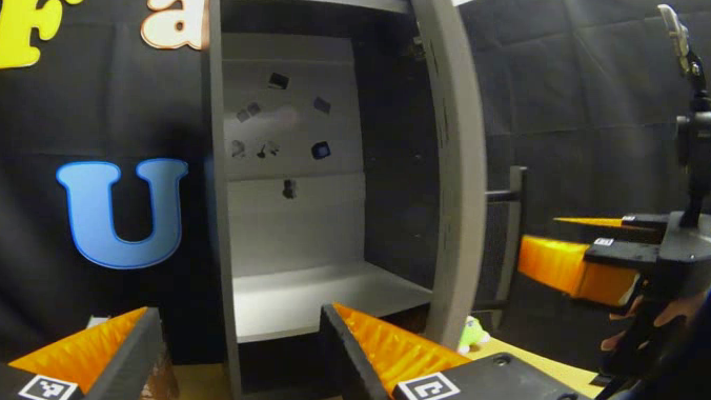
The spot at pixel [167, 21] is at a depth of 68.7cm.
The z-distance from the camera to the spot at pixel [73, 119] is 57.1cm.
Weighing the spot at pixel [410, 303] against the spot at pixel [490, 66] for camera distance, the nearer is the spot at pixel [410, 303].
